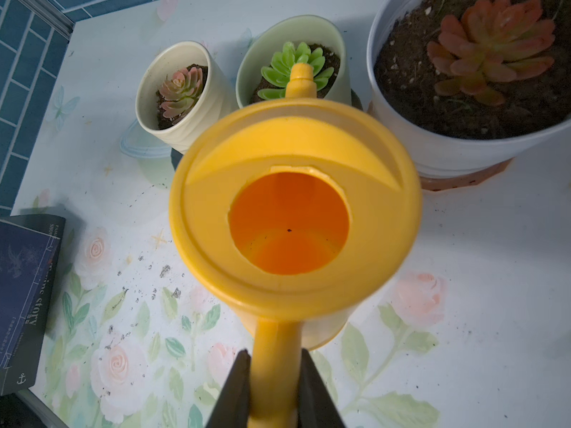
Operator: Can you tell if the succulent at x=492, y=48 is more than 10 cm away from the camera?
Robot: yes
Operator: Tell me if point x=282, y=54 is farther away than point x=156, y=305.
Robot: no
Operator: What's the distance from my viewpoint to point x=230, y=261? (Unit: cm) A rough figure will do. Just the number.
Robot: 7
